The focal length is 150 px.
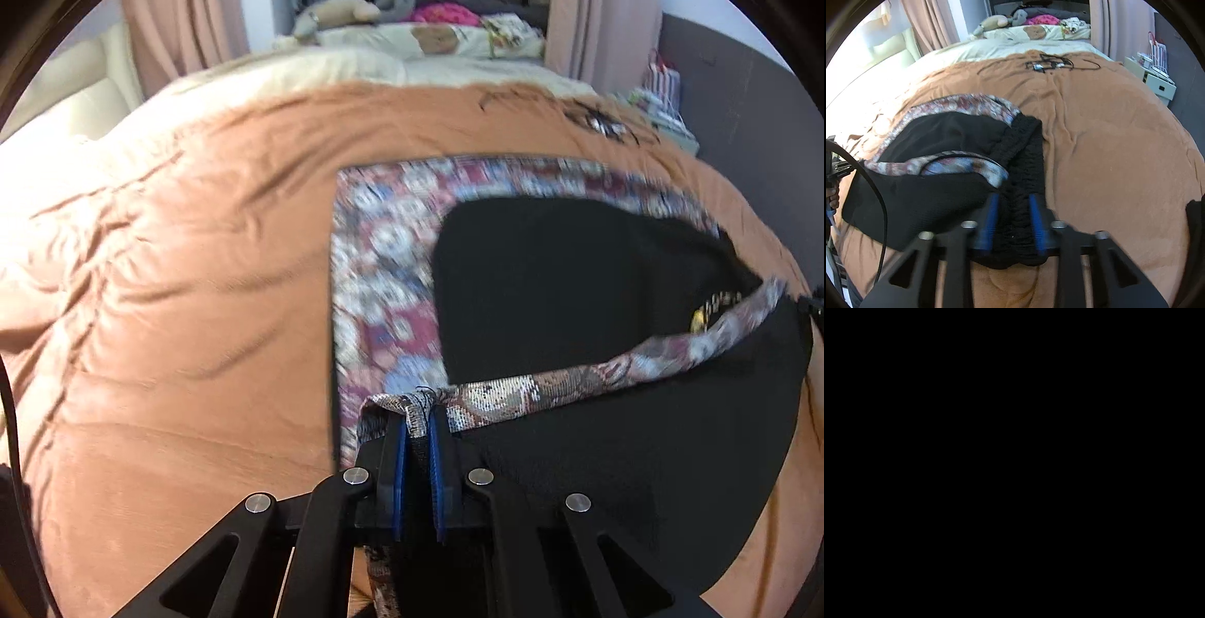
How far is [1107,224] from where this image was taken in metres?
0.137

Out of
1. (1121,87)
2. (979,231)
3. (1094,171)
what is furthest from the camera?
(1121,87)

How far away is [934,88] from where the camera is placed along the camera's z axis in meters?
0.496

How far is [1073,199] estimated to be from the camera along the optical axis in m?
0.166

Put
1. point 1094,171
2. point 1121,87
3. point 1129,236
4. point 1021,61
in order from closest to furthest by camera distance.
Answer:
1. point 1129,236
2. point 1094,171
3. point 1121,87
4. point 1021,61

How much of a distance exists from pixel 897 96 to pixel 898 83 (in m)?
0.243

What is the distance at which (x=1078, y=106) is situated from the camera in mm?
271

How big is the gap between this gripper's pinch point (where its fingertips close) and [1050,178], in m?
0.076

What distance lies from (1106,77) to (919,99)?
0.649 m

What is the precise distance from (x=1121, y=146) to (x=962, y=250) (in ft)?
0.819

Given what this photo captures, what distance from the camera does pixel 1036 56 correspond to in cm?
49.8

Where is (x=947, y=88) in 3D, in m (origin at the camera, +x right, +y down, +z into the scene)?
(-0.233, -0.252, 0.444)

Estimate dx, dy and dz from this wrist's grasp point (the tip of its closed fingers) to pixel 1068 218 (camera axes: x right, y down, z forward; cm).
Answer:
(5.9, 2.8, 2.5)

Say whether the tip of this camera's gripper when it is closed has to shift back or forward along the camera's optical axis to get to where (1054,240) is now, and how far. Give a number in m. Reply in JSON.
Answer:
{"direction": "back", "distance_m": 0.060}

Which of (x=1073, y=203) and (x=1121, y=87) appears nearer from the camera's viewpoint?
(x=1073, y=203)

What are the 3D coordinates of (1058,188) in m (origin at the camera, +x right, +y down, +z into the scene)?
(0.055, 0.034, 0.180)

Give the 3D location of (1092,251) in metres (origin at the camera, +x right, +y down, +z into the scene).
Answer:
(0.042, 0.048, 0.062)

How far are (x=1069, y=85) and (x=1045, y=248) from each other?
361 millimetres

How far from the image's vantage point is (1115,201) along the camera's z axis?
0.152 m

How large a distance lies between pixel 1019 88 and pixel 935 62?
820mm

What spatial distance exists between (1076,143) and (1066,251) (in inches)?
7.39

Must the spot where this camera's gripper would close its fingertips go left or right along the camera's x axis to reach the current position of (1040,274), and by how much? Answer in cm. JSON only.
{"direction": "right", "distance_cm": 2.8}

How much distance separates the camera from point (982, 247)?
6.3 centimetres

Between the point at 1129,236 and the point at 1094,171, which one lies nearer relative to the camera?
the point at 1129,236

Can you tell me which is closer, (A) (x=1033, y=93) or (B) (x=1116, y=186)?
(B) (x=1116, y=186)

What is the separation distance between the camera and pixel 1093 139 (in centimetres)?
21.6

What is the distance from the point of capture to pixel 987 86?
390 mm
